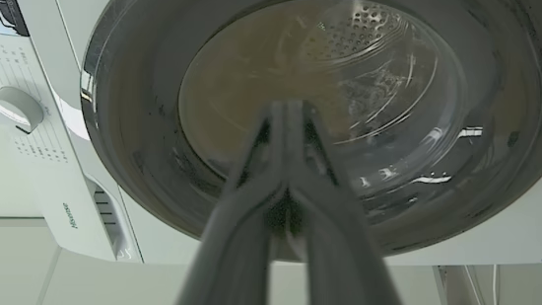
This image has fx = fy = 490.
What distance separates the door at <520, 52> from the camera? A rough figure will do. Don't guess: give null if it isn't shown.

17 inches.

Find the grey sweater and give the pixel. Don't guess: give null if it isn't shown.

null

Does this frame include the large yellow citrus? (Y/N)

N.

